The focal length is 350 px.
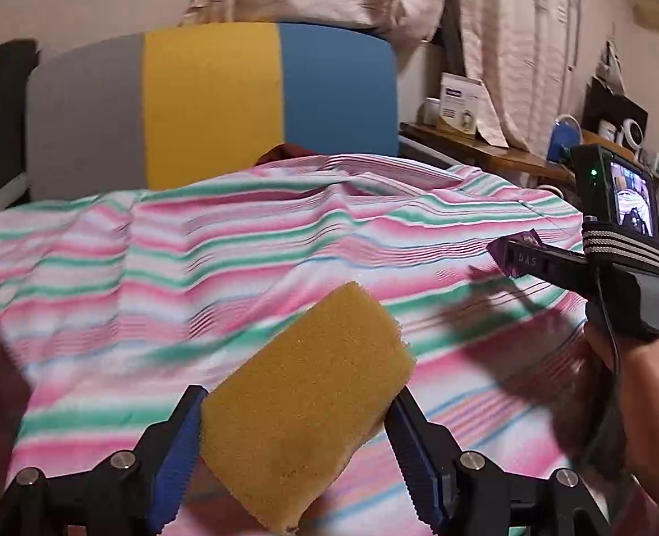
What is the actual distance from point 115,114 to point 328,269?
0.825m

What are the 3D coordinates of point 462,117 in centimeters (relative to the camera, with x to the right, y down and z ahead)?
(50.7, -56.7, 113.8)

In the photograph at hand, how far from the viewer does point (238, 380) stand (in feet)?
0.356

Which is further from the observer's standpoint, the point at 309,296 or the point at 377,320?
the point at 309,296

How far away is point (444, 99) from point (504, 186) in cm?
60.8

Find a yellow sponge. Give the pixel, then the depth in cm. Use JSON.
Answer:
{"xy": [307, 402], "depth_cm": 10.4}

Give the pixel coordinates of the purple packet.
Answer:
[495,251]

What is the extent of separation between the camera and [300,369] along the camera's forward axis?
11.1 cm

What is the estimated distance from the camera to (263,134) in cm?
87.3

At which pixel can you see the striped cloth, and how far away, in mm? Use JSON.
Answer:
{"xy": [186, 267], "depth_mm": 295}

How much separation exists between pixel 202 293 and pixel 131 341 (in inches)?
2.99

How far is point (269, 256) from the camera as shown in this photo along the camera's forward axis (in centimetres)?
31.1

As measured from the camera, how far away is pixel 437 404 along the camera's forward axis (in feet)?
0.600

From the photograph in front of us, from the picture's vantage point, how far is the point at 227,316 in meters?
0.230

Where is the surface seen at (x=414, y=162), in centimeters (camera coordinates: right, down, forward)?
(16.1, -19.8, 61.1)

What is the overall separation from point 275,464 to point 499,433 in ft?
0.468

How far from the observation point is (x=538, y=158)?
120.5 centimetres

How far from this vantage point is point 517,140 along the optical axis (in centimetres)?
122.5

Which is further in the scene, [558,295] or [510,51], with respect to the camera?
[510,51]
